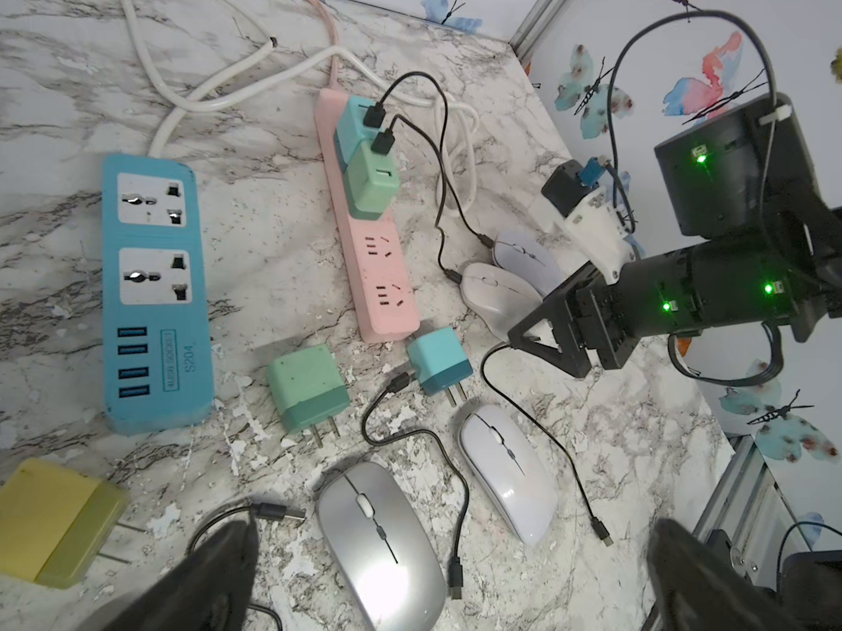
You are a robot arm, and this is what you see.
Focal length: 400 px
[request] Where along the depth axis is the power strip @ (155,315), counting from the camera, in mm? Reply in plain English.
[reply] The power strip @ (155,315) lies at roughly 226 millimeters from the camera.
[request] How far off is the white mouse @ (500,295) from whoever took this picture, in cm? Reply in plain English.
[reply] From the viewpoint of this photo, the white mouse @ (500,295) is 40.2 centimeters away.
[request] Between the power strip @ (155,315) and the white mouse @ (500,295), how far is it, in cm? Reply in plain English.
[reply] As the crow flies, the white mouse @ (500,295) to the power strip @ (155,315) is 28.2 centimeters.
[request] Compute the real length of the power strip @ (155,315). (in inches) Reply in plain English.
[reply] The actual length of the power strip @ (155,315) is close to 6.3 inches.
